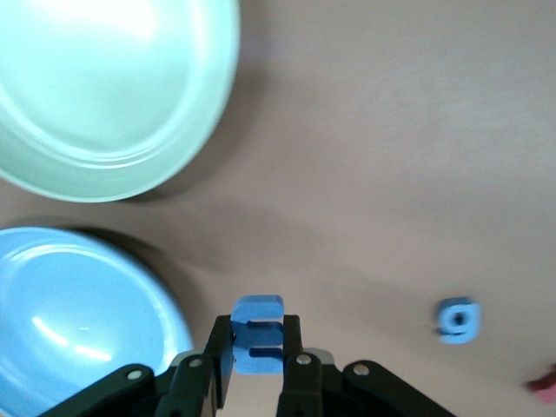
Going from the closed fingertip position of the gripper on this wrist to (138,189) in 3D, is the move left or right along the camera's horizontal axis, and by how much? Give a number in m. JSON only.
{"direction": "left", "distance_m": 0.073}

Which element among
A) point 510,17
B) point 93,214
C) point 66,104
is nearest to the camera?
point 510,17

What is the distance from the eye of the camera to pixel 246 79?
207 mm

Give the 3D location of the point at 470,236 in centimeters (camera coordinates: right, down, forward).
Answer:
(12.6, 1.8, 22.2)

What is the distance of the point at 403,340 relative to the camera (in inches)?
9.83

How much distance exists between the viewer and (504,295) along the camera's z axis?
0.760 feet

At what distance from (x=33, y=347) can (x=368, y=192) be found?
0.987 ft

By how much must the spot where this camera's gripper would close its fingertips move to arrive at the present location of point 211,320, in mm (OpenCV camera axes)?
(-43, 26, 98)

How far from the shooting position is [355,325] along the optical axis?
0.820 ft

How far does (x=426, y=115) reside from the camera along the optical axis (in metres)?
0.203

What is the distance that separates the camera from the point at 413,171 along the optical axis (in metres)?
0.213

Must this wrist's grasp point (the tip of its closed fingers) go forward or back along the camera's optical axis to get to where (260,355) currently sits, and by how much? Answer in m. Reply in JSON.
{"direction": "back", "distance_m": 0.018}

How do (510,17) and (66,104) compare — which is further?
(66,104)

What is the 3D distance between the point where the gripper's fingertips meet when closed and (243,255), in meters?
0.084

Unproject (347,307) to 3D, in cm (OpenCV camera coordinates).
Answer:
(4.9, 7.1, 24.6)

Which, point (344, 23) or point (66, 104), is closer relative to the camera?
point (344, 23)

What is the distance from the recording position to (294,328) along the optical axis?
142 mm

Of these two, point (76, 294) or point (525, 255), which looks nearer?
point (525, 255)

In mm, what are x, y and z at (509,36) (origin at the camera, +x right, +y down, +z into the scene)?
(128, -97, 186)

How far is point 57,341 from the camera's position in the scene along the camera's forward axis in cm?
27.6

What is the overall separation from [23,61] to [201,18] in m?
0.120

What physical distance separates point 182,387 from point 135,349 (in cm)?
20.1

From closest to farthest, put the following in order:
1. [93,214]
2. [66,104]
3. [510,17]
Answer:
[510,17] → [66,104] → [93,214]

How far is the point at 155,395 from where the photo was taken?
0.106m

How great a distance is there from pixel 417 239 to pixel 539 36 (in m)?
0.133

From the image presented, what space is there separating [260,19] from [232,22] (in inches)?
0.78

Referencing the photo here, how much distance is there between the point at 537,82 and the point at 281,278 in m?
0.199
